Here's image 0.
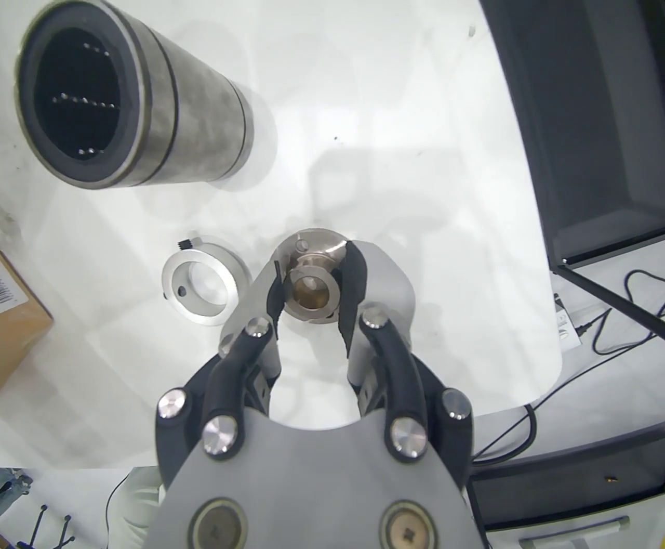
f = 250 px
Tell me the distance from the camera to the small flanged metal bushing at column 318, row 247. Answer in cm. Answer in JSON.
{"estimate_cm": 12.5}
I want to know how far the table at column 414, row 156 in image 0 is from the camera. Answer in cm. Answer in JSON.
{"estimate_cm": 11.5}
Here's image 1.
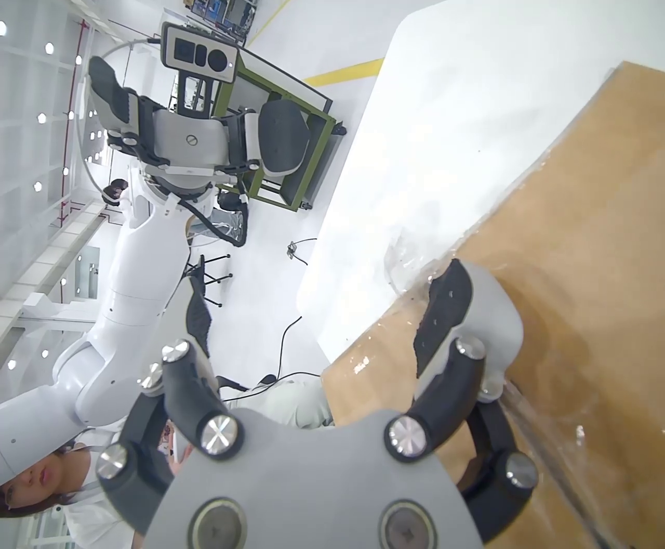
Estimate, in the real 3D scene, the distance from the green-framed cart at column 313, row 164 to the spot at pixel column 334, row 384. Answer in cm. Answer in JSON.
{"estimate_cm": 152.7}
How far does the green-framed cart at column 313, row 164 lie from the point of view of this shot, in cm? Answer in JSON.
{"estimate_cm": 153.8}
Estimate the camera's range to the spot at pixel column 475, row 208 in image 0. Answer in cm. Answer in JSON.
{"estimate_cm": 11.8}
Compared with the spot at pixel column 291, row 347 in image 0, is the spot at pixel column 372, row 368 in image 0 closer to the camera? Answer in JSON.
{"estimate": true}
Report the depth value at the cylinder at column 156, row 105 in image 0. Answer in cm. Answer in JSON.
{"estimate_cm": 6.4}
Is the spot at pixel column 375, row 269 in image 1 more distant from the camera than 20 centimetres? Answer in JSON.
{"estimate": true}
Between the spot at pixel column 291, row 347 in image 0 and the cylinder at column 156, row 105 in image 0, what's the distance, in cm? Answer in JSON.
{"estimate_cm": 14.3}
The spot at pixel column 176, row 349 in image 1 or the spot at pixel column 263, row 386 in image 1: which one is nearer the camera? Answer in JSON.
{"estimate": "spot at pixel column 176, row 349 in image 1"}
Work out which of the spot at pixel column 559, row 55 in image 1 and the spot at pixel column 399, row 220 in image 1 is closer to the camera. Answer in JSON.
{"estimate": "spot at pixel column 559, row 55 in image 1"}
